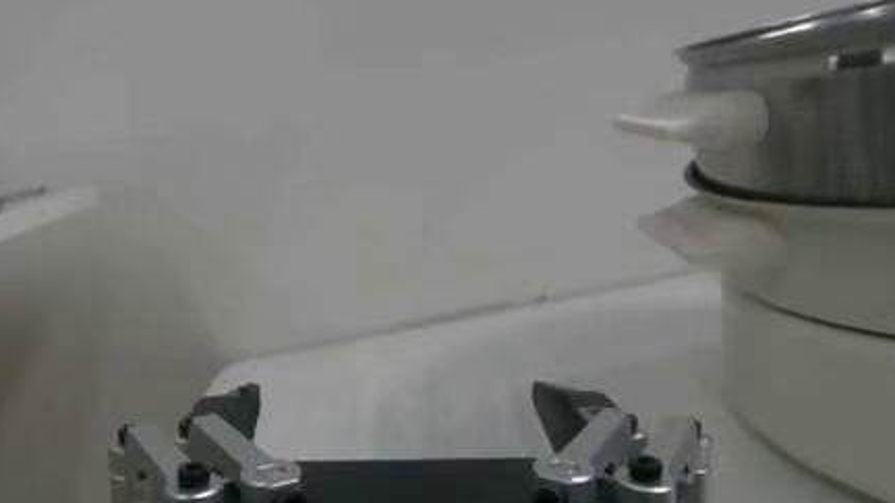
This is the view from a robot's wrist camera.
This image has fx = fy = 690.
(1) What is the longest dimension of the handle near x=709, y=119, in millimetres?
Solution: 70
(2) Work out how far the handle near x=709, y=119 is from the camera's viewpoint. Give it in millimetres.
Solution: 304
